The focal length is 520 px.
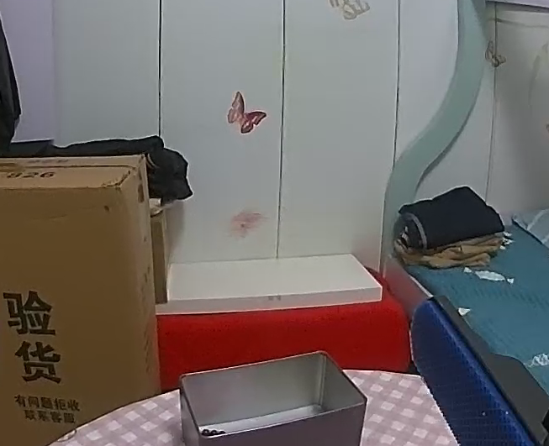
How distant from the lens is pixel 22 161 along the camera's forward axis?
1.17 m

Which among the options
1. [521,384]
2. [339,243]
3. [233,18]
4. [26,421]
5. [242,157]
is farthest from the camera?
[339,243]

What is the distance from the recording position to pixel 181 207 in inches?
68.09

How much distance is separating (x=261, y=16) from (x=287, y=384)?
4.492ft

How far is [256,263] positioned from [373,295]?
0.43 meters

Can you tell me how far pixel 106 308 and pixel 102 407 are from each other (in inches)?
10.22

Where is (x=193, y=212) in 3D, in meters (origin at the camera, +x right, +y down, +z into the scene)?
(-0.271, -0.036, 1.741)

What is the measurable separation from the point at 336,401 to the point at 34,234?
2.326 feet

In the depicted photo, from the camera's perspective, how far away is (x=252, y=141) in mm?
1705

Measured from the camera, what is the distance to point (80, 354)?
1.03m

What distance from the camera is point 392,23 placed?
1660 mm

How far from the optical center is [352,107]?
1.72 meters

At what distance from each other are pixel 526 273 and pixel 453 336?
1626 mm

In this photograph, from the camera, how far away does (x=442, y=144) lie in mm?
1779

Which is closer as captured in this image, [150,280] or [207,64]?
[150,280]

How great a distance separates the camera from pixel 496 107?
1.79m

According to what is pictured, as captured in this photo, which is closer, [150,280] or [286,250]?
[150,280]

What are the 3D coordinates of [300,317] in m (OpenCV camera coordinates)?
(0.079, 0.277, 1.502)

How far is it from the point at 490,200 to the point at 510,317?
735 mm

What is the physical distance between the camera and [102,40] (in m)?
1.53

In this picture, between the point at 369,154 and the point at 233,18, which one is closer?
the point at 233,18

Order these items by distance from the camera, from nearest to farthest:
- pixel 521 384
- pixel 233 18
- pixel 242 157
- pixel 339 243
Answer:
1. pixel 521 384
2. pixel 233 18
3. pixel 242 157
4. pixel 339 243

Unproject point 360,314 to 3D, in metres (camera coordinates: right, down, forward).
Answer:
(0.258, 0.275, 1.528)
